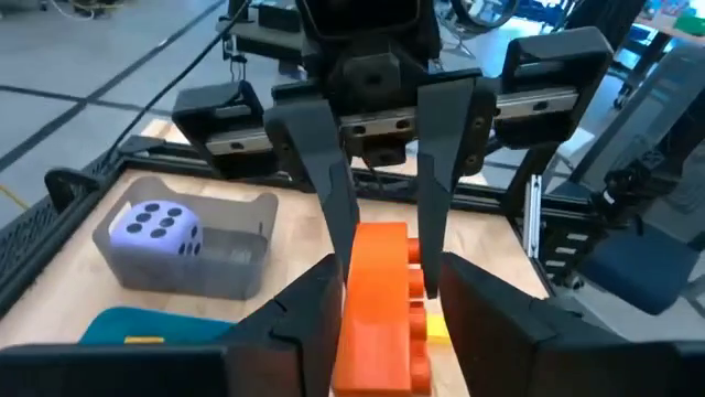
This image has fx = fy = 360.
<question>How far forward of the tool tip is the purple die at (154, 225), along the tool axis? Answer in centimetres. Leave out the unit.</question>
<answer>28.8</answer>
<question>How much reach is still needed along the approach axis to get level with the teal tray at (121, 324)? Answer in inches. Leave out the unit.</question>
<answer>7.7</answer>
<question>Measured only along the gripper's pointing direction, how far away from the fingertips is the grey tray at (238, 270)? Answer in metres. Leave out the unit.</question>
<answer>0.270</answer>
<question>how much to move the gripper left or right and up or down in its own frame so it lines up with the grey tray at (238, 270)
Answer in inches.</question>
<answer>5.9 left and 6.4 down</answer>
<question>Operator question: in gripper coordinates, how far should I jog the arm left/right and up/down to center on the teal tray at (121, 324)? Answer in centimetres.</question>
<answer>24.8 left and 18.3 down</answer>
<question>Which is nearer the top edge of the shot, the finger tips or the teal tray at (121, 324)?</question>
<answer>the finger tips</answer>
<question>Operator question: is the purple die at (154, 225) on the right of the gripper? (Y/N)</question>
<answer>N</answer>
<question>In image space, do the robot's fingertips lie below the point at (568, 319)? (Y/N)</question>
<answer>N</answer>
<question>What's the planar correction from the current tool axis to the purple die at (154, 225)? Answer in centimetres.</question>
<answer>24.9 left and 11.4 down</answer>
